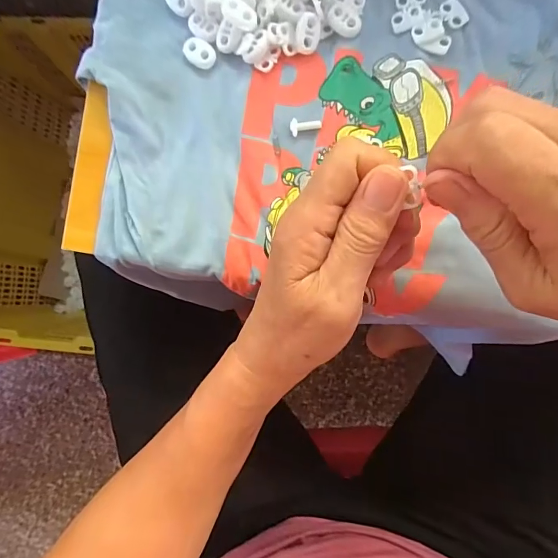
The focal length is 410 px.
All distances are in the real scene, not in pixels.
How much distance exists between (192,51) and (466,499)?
15.99 inches

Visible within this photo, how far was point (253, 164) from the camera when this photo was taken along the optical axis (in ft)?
0.852

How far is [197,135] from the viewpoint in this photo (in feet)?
0.862

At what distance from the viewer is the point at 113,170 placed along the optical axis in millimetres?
266

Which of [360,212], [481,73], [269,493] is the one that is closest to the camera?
[360,212]

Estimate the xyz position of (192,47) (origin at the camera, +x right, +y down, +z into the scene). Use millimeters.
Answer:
(-55, -148, 263)

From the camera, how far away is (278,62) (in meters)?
0.263

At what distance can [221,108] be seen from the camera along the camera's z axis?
0.262m

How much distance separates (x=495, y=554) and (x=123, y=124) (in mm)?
428

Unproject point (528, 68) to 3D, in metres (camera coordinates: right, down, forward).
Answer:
(0.151, -0.127, 0.249)

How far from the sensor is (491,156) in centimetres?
14.3

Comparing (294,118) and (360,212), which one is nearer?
(360,212)

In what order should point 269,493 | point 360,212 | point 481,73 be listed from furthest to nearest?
point 269,493 → point 481,73 → point 360,212

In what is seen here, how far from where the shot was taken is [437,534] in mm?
349

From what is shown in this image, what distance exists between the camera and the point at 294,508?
0.371 metres

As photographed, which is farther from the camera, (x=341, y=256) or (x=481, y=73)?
(x=481, y=73)

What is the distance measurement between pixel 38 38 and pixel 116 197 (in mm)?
535

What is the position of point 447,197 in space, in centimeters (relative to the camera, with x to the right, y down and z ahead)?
(6.8, -3.3, 16.5)

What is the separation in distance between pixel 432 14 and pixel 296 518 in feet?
1.292

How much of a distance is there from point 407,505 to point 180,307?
0.271 metres

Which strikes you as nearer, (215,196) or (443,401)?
(215,196)

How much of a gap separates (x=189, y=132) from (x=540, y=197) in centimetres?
20.3

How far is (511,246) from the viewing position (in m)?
0.161
